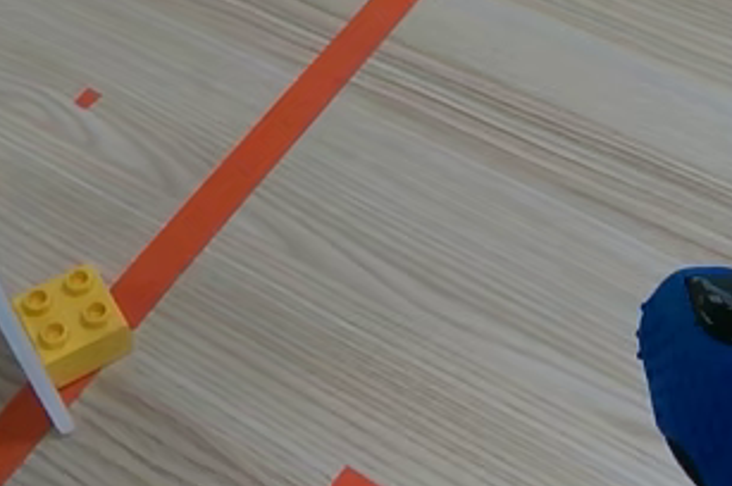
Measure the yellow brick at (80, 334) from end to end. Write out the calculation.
Real size ~ 3.5 cm
Endpoints: (52, 282), (99, 368)
Size in pixels = sqrt((99 - 52)**2 + (368 - 282)**2) = 98 px
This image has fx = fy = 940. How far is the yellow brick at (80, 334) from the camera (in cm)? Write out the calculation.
Distance from the camera = focal length * real size / size in pixels = 940 * 3.5 / 98 = 33.6 cm
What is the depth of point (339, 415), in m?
0.329
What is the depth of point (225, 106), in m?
0.406
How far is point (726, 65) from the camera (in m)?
0.408
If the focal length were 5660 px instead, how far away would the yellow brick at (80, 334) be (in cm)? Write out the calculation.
Distance from the camera = focal length * real size / size in pixels = 5660 * 3.5 / 98 = 202.1 cm
